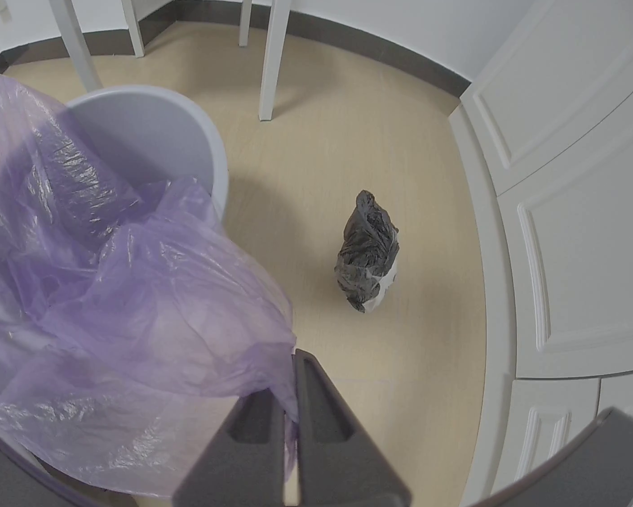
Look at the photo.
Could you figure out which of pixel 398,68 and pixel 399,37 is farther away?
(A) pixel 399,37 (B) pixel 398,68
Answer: B
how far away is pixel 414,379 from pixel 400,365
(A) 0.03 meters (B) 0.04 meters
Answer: B
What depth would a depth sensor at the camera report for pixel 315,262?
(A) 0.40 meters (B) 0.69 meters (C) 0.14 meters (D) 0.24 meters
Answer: A
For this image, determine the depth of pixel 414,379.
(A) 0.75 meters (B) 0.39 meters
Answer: B
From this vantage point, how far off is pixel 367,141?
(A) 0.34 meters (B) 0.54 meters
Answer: B
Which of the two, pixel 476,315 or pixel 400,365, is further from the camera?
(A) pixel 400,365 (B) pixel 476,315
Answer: B
